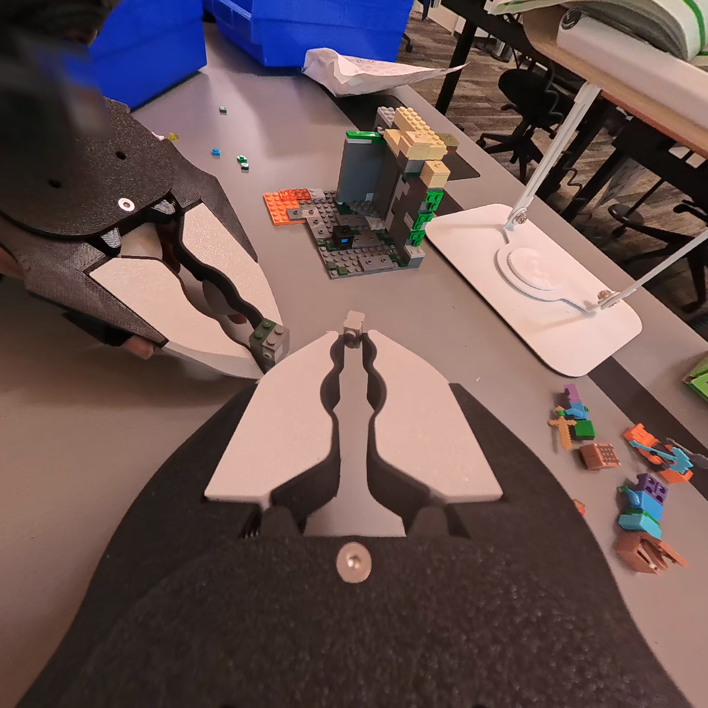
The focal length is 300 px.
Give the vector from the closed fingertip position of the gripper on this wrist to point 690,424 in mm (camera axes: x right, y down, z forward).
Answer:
(302, 72, 122)

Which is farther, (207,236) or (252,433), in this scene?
(207,236)

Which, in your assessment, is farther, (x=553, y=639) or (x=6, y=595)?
(x=6, y=595)

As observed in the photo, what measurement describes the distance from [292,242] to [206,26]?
578 mm

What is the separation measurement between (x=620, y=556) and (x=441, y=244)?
11.59 inches

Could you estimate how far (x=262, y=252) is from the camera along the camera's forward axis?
27.4cm

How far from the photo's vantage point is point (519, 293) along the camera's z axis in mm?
308

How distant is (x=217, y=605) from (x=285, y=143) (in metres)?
0.460

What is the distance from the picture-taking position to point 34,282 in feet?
0.379

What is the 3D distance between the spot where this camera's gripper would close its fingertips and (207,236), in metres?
0.096

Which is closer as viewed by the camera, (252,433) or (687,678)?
(252,433)

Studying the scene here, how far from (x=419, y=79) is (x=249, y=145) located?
0.279 meters

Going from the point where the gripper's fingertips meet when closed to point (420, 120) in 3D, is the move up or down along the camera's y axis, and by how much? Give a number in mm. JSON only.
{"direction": "up", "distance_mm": 192}

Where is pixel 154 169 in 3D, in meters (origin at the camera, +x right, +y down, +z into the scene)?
(-0.096, -0.088, 0.143)

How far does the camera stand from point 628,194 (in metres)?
2.306

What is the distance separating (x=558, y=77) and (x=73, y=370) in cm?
196.2

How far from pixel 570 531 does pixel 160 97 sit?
1.842ft

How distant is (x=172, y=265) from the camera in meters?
0.185

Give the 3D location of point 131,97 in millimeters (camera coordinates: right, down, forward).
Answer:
(-253, -292, 339)

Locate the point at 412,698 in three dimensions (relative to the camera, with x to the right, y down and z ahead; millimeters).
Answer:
(7, 43, 37)

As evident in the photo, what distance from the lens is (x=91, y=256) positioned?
0.128m

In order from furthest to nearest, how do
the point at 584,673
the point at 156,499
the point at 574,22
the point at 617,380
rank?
the point at 617,380 → the point at 574,22 → the point at 156,499 → the point at 584,673

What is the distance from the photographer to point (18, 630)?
12.9 cm

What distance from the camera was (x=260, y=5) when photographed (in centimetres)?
40.1

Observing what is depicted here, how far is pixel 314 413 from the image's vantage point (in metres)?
0.084

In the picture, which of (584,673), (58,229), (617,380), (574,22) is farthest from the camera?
(617,380)

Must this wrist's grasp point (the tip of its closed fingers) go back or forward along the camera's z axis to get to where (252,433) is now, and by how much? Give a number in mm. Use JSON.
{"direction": "back", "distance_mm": 66}
